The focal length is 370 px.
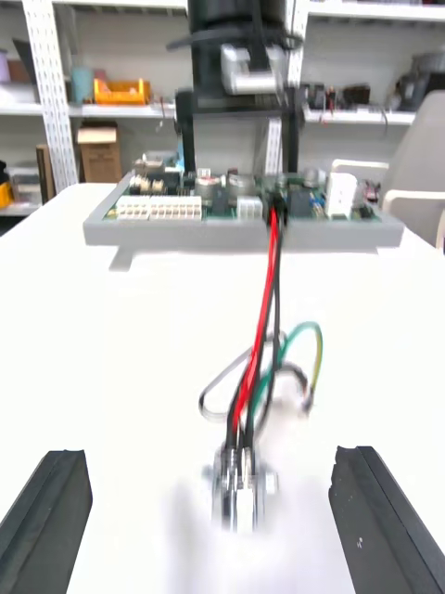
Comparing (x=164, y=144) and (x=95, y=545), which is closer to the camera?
(x=95, y=545)

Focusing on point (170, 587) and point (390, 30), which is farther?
point (390, 30)

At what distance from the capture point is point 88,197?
0.849m

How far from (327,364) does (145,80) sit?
2577mm

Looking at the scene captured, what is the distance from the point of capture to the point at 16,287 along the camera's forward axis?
17.63 inches

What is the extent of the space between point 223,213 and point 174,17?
258.7cm

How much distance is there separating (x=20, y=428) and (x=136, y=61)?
8.650 ft

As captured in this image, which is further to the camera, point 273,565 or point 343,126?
point 343,126

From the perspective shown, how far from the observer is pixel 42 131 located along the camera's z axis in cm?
237.4

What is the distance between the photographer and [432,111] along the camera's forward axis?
1.363 meters

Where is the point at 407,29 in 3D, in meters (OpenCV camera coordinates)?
(1.250, -1.772, 2.390)

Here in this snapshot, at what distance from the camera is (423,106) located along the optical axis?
1420mm

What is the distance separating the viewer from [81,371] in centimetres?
31.8

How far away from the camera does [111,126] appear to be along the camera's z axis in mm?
2322

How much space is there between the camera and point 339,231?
0.218m

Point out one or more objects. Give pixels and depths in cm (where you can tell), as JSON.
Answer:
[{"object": "round metal socket", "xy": [243, 484]}, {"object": "black plug", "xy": [277, 209], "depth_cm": 22.5}]

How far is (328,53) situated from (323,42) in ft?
0.259

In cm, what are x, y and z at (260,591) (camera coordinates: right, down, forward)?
(2.0, 14.9, 18.0)
